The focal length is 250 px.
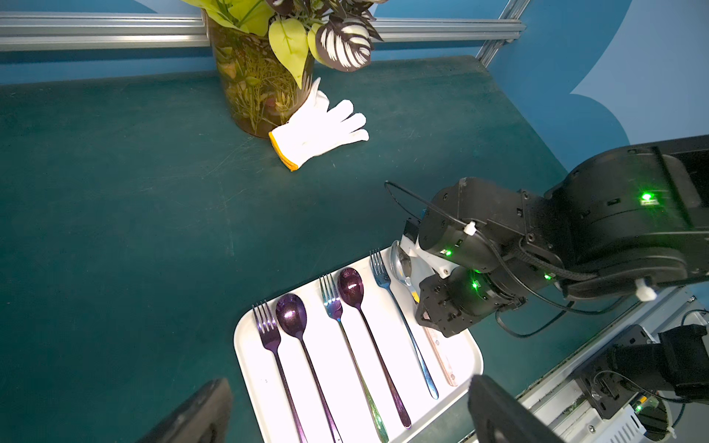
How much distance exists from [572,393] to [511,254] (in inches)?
14.13

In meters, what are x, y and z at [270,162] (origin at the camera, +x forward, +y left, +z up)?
(0.416, 0.134, 0.117)

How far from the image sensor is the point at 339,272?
36.1cm

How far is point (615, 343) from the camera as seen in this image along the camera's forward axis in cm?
43.1

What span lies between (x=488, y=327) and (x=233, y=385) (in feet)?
1.233

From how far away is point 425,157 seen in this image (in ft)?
1.650

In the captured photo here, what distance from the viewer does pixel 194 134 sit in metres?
0.403

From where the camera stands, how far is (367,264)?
387 millimetres

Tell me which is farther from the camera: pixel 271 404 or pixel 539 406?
pixel 539 406

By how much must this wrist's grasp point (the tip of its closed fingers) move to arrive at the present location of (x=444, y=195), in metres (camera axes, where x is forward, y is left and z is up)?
(0.137, -0.088, 0.087)

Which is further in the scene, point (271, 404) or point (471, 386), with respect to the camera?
point (271, 404)

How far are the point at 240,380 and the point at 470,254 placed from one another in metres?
0.287

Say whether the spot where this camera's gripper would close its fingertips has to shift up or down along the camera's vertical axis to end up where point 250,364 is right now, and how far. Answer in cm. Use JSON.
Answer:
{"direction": "down", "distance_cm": 9.4}

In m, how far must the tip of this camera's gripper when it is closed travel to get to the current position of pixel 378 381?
0.271

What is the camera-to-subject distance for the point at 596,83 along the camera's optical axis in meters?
0.570

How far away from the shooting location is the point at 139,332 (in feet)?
0.956

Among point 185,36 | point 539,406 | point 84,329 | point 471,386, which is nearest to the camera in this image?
point 471,386

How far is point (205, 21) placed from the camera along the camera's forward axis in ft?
1.042

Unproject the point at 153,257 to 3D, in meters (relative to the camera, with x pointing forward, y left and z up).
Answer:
(0.324, 0.256, -0.024)

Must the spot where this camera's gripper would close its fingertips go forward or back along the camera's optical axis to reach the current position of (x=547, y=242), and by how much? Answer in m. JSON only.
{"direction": "forward", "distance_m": 0.097}

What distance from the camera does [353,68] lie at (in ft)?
0.921

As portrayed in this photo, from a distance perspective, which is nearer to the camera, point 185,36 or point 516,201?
point 516,201

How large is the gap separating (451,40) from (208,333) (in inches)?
29.70

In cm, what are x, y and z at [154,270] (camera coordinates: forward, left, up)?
(31.9, 25.1, -3.8)

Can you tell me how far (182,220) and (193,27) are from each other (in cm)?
29.4

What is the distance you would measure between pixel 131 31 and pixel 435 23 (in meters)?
0.580

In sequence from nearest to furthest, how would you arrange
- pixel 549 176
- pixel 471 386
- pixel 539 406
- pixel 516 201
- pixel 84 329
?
pixel 471 386
pixel 516 201
pixel 84 329
pixel 539 406
pixel 549 176
